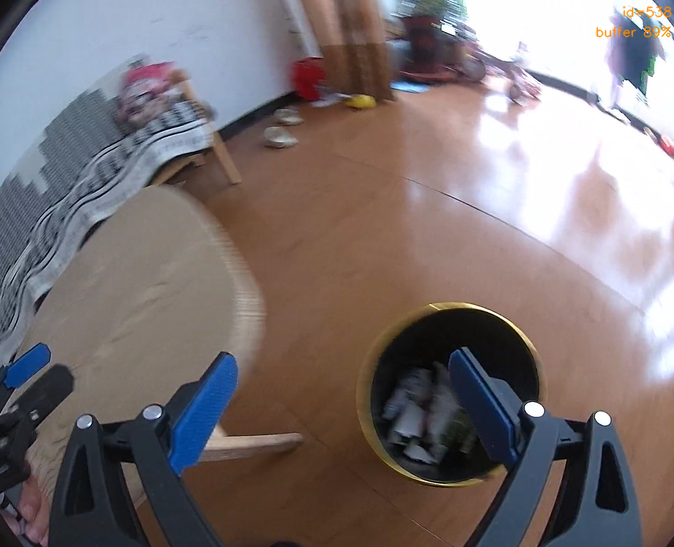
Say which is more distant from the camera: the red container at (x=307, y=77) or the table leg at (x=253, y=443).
The red container is further.
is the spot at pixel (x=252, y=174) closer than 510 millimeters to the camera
nope
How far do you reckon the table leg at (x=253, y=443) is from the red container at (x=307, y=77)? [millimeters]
roughly 2190 millimeters
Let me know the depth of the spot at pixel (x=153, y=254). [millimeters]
276 millimeters from the camera.
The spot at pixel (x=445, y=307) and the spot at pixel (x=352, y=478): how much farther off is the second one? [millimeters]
83 millimeters, approximately.
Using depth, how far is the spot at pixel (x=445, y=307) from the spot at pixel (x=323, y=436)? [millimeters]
Around 379 millimeters, point to point.
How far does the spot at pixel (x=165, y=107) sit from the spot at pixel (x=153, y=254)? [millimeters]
It's about 1129 millimeters.
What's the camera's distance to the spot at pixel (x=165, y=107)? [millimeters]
Roughly 908 millimeters.
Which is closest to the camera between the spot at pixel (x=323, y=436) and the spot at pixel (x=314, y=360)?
The spot at pixel (x=323, y=436) is closer to the camera.
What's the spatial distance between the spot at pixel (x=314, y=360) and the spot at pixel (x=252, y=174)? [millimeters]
It comes to 986 millimeters.
